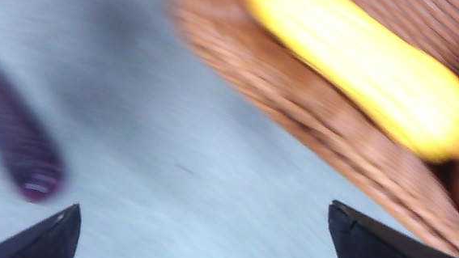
required lateral move for the eggplant:
left
required lateral move for the corn:
right
end effector to the corn axial (meters):
0.097
Aim at the corn image vertical direction:
up
